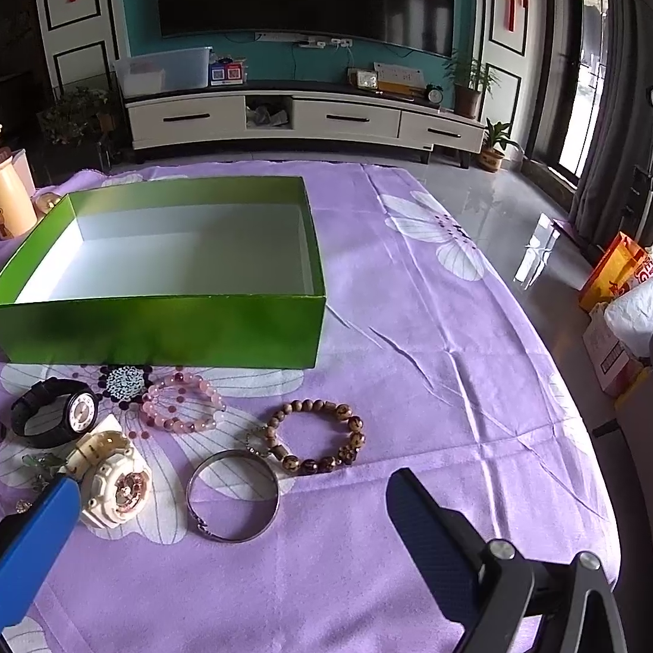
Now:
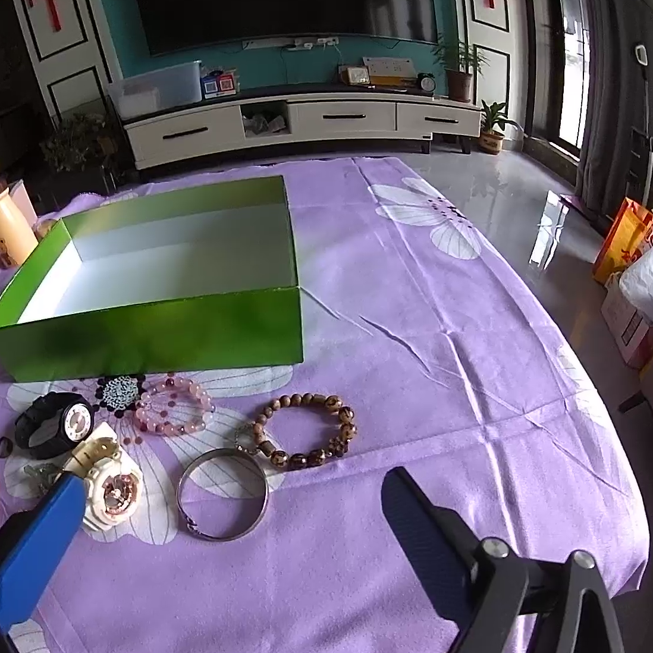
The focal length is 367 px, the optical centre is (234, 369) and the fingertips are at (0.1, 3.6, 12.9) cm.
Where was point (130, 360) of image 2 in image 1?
[136, 350]
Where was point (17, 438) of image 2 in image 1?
[13, 423]
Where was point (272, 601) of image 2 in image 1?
[281, 603]
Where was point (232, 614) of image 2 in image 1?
[241, 616]
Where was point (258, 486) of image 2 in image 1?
[269, 489]
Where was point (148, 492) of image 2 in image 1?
[156, 490]
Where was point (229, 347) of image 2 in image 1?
[240, 346]
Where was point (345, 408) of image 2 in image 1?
[355, 418]
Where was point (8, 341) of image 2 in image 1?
[5, 319]
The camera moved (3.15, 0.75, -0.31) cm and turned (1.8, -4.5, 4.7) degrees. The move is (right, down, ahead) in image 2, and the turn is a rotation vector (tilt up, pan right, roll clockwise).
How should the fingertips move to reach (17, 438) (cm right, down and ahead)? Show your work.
Same point in image 1: (13, 423)
Lens distortion: too large to triangulate
Depth by eye ≈ 26.5 cm
Right of the camera ≈ -18.3 cm
Down from the camera ≈ 5.8 cm
From the fingertips = (right, down, depth) − fingertips = (-18.3, 5.8, 26.5) − (0.1, 3.6, 12.9) = (-18.4, 2.2, 13.6) cm
If I closed now, would that point be between the fingertips? no
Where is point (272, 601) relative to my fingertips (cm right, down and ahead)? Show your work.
Same point in image 1: (281, 603)
Lens distortion: too large to triangulate
Depth by eye ≈ 17.6 cm
Right of the camera ≈ 2.1 cm
Down from the camera ≈ 13.1 cm
From the fingertips = (right, down, depth) − fingertips = (2.1, 13.1, 17.6) − (0.1, 3.6, 12.9) = (2.0, 9.5, 4.7) cm
If I closed now, would that point be between the fingertips? no
